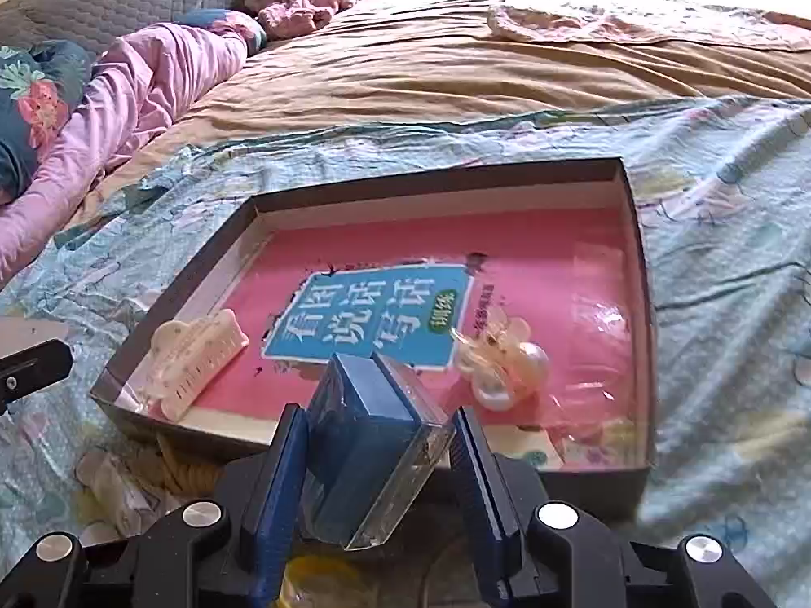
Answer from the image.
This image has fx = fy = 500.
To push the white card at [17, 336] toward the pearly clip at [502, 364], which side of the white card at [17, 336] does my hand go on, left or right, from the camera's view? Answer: left
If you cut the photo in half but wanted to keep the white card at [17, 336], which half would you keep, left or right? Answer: left
